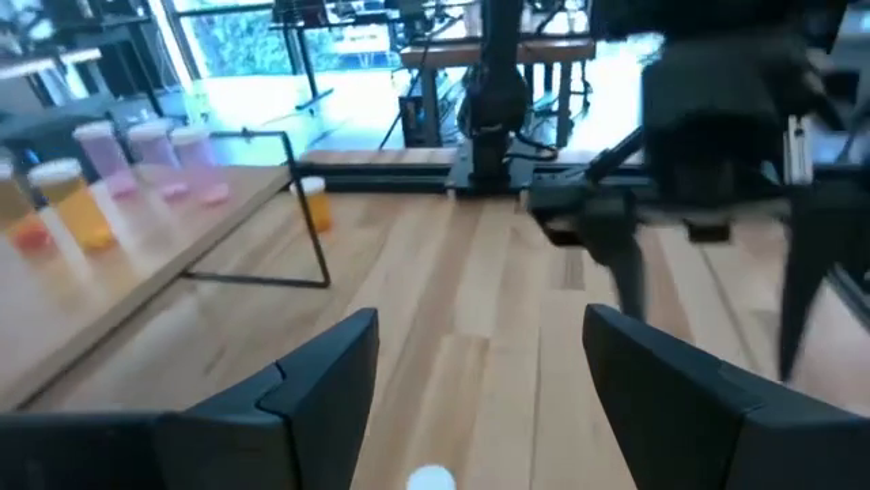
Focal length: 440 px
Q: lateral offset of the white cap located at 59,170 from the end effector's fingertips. From here, 26.1 cm left.
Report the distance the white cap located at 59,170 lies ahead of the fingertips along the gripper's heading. 18.9 cm.
